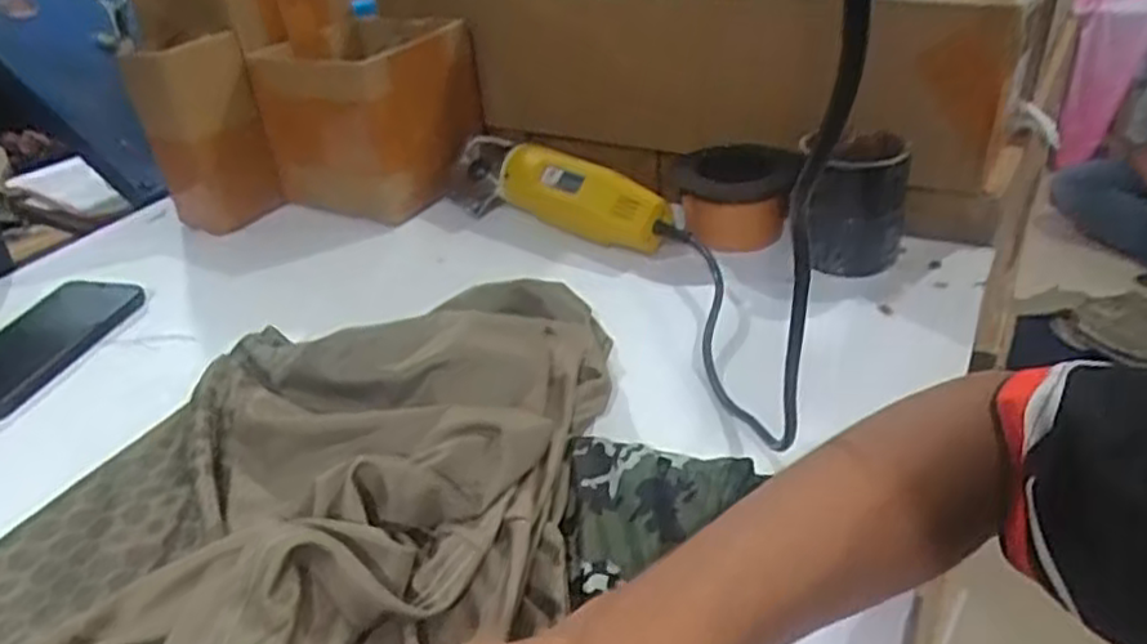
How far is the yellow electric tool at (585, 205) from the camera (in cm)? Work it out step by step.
Edges: (503, 159), (671, 223)
Actual size across the line of sight ≈ 16.1 cm
Size in the image = √((671 − 503)² + (223 − 159)²) = 180 px
Focal length ≈ 850 px
Distance from the camera = focal length × actual size ÷ size in the image = 850 × 16.1 ÷ 180 = 76.0 cm
